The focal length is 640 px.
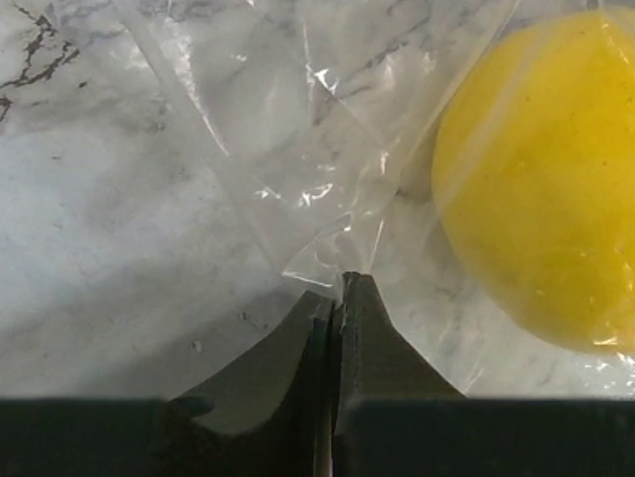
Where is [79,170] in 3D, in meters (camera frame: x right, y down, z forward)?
(-0.046, -0.013, 0.127)

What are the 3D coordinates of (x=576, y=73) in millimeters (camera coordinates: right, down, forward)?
(53, -34, 125)

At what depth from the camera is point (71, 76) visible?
0.410 ft

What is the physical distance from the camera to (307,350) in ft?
0.320

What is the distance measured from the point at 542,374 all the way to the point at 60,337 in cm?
14.7

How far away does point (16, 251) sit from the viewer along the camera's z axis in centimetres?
12.2

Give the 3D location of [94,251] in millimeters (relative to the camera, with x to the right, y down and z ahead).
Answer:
(-44, 2, 129)

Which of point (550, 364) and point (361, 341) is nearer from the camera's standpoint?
point (361, 341)

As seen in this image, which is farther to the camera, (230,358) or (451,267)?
(451,267)

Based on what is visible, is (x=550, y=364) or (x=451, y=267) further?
(x=550, y=364)

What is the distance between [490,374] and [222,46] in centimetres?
12.3

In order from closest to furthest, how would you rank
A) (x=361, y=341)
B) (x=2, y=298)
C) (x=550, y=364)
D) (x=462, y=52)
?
(x=361, y=341)
(x=2, y=298)
(x=462, y=52)
(x=550, y=364)

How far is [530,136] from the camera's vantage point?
0.418ft

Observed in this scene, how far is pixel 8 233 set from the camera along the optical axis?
0.121 metres

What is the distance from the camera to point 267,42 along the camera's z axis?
14.6 cm

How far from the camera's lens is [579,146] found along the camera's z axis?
122mm

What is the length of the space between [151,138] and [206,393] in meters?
0.069

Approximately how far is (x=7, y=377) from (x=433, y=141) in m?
0.117

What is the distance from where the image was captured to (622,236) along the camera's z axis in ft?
0.395

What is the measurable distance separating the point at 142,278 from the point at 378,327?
0.054 meters

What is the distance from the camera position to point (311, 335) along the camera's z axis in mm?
103

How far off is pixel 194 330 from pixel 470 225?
0.065 m

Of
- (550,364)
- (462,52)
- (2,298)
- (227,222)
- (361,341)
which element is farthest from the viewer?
(550,364)
